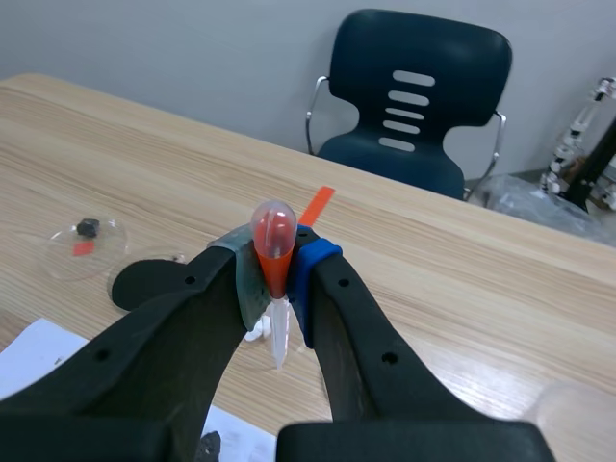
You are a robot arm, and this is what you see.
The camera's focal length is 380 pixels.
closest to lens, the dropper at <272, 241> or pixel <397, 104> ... dropper at <272, 241>
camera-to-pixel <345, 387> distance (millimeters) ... 73
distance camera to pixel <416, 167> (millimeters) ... 1074
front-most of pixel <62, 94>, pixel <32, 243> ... pixel <32, 243>
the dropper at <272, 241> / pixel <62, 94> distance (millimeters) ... 761
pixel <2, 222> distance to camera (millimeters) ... 446
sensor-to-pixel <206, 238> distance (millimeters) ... 454
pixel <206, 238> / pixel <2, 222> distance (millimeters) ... 245
